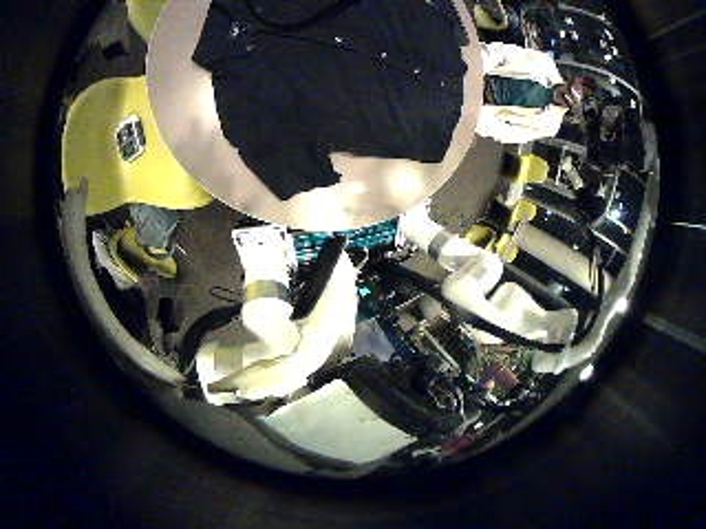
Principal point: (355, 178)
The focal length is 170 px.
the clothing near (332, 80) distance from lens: 25.1cm
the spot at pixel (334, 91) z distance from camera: 25.8cm
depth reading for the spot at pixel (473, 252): 33.3cm
